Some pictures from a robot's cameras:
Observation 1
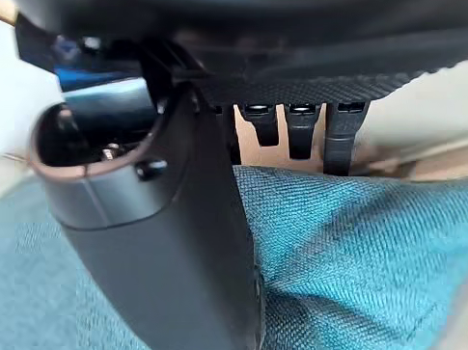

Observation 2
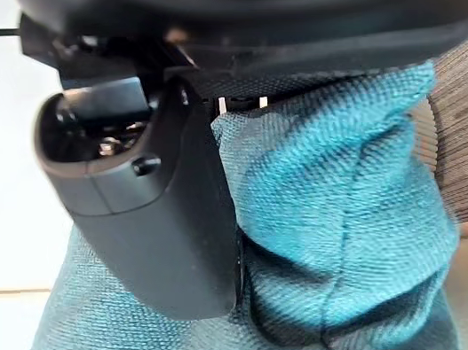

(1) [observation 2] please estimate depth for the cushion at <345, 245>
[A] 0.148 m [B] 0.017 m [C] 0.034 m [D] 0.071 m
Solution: [D] 0.071 m
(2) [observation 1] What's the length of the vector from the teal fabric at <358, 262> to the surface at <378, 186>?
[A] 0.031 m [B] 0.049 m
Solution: [A] 0.031 m
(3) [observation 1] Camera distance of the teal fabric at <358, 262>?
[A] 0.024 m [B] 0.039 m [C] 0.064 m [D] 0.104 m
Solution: [D] 0.104 m
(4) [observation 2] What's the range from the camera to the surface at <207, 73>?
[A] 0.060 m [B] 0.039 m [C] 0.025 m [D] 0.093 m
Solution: [A] 0.060 m
